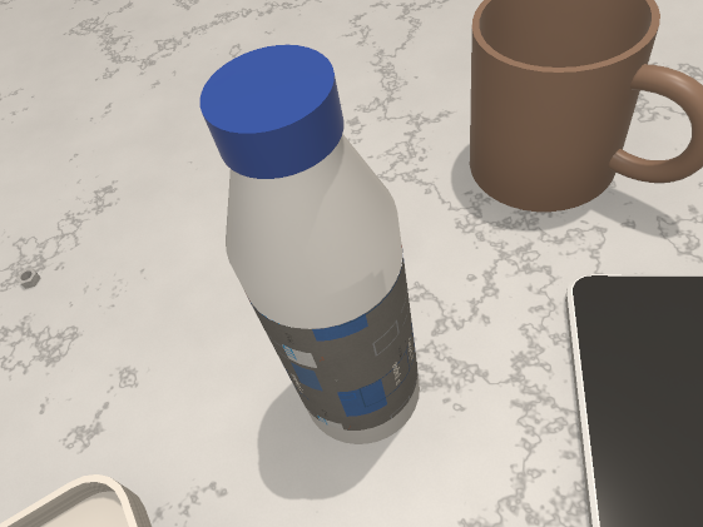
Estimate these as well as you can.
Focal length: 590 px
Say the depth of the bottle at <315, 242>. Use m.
0.142 m
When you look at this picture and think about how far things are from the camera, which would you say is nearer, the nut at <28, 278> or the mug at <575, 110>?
The mug
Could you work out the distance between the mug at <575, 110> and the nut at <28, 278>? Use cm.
28.5 cm
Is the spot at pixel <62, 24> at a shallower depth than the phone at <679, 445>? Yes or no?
No
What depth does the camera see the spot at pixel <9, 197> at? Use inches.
14.2 in
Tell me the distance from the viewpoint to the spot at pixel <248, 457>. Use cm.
23.7 cm
